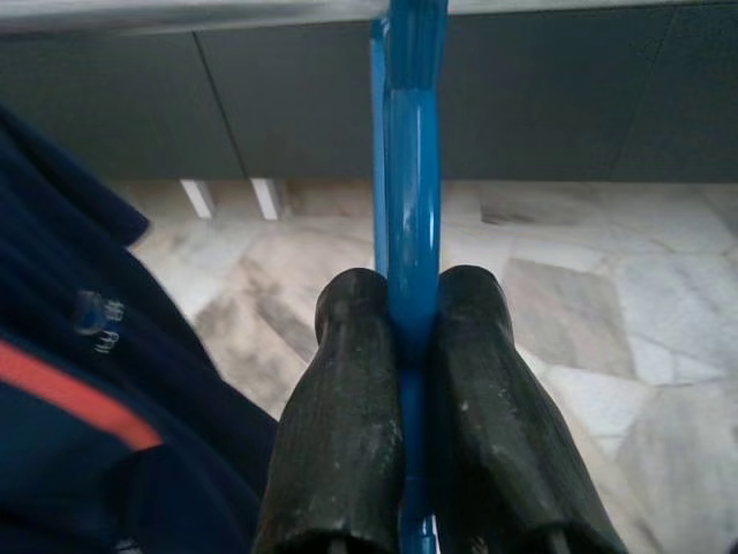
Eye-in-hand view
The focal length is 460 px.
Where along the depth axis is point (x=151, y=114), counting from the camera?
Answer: 90.6 centimetres
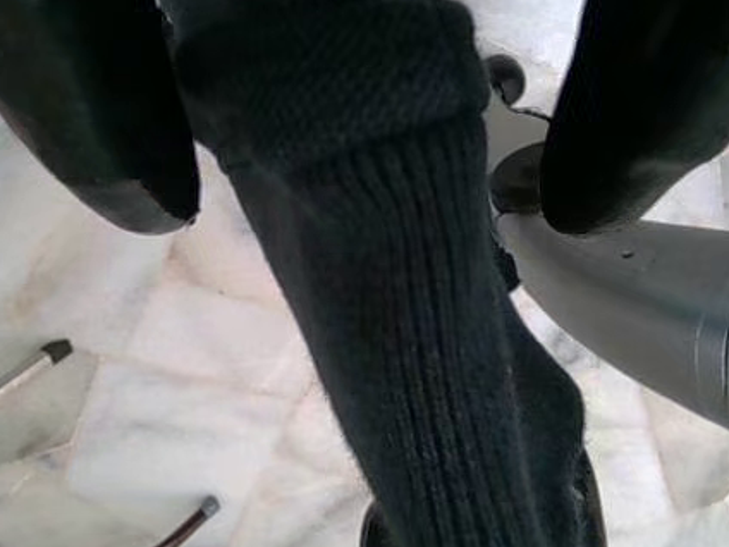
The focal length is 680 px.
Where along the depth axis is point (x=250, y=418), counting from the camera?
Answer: 99.1 centimetres
